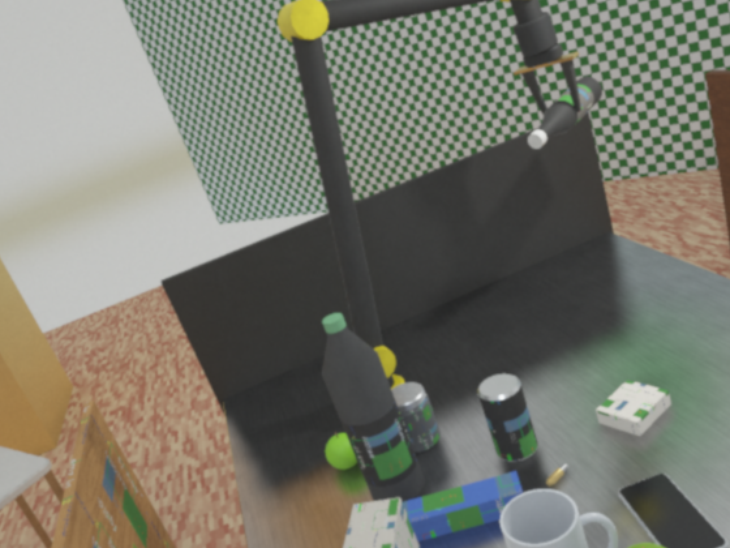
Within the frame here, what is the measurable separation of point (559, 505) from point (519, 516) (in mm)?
51

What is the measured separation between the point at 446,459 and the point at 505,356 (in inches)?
11.79

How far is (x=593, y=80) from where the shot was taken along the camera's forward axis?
1.433 m

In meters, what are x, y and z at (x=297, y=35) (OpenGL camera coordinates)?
(-0.106, 0.374, -1.128)

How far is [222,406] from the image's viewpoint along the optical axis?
5.261ft

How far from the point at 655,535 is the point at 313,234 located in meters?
0.917

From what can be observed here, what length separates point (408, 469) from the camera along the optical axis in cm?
107.8

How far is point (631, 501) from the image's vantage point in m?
0.932

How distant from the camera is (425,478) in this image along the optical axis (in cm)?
112.4

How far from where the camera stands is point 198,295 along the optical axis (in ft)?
4.983

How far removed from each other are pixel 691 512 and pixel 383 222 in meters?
0.887

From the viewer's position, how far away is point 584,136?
1649mm

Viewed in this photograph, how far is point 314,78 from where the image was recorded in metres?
1.154

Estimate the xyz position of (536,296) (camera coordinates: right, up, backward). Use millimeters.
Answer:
(374, -50, -1555)

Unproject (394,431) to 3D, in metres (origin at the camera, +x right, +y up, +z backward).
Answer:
(0.043, -0.232, -1.052)

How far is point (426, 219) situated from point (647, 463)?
0.767 m

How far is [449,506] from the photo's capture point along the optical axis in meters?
0.993
